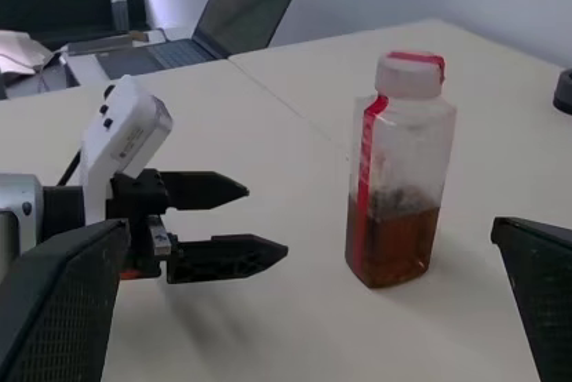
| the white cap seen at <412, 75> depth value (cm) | 29.6 |
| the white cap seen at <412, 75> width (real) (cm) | 2.5 |
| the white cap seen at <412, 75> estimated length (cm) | 3.7 |
